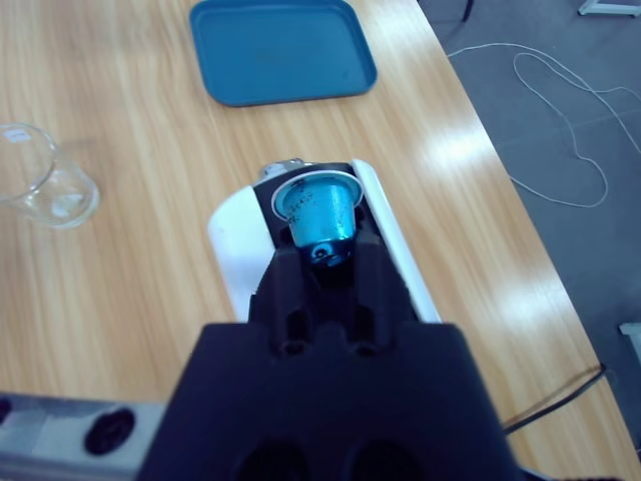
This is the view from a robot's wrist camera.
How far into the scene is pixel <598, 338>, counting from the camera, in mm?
Approximately 1333 mm.
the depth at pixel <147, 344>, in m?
It's roughly 0.296 m from the lens.
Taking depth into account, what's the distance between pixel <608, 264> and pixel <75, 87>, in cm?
Just about 203.9 cm.
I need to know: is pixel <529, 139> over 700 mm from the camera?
Yes
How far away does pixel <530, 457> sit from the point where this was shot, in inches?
It's about 13.8 in away.
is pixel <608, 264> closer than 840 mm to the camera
No
